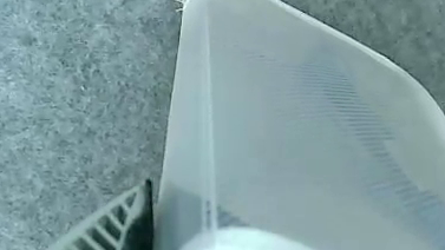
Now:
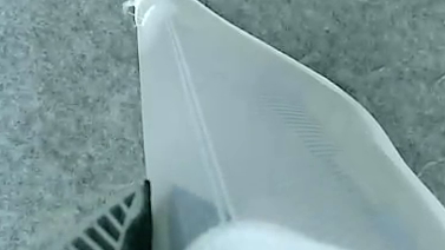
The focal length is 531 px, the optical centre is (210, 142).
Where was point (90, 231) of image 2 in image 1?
on the gripper
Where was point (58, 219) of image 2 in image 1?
out of view
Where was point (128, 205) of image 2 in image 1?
on the gripper
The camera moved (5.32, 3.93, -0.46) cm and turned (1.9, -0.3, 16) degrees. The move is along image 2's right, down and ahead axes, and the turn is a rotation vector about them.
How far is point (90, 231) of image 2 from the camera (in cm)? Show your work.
Same point in image 1: it moves with the camera, so can't triangulate
Depth by eye ≈ 10.9 cm
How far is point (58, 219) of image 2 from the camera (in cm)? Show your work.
Same point in image 1: out of view, so can't triangulate
Depth by eye ≈ 26.7 cm
